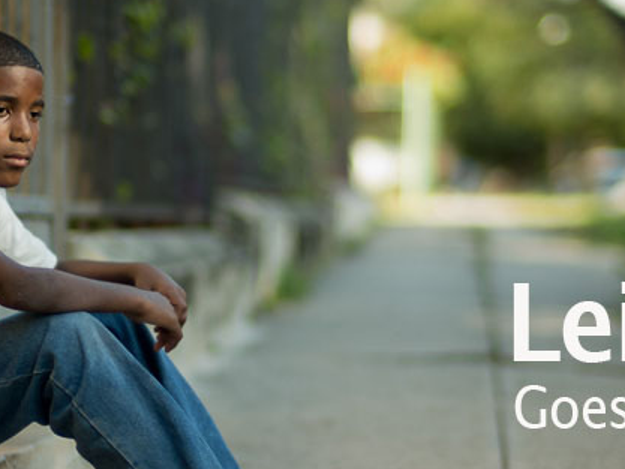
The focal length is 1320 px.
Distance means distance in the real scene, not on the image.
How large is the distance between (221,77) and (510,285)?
3.11 metres

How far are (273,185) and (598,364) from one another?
4409 mm

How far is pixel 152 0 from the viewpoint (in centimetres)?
612

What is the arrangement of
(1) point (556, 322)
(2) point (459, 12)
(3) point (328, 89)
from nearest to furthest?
(1) point (556, 322) < (3) point (328, 89) < (2) point (459, 12)

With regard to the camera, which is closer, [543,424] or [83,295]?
[83,295]

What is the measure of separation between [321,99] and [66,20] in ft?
28.7

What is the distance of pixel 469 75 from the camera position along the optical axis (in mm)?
49910

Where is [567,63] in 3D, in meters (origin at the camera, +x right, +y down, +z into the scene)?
(6.90, -4.63, 35.71)

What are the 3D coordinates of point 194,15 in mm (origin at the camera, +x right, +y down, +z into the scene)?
(-642, -1186, 7166)

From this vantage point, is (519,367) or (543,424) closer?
(543,424)

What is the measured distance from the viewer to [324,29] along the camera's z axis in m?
13.3

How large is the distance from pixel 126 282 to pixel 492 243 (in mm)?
11460

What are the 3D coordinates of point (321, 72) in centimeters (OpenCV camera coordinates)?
(9, -163, 1327)

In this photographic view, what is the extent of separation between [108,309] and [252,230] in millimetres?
5413

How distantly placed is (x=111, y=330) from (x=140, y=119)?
319 centimetres

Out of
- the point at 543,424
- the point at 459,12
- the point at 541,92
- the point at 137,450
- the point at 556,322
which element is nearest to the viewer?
the point at 137,450

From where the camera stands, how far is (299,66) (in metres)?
11.7

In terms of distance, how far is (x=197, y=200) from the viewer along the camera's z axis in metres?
7.39

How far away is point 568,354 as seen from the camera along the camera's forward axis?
657 centimetres

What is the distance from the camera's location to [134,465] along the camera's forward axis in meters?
2.78

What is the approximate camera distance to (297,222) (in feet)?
33.2

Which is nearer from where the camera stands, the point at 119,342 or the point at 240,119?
the point at 119,342

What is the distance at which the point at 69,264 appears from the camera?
3.35 m
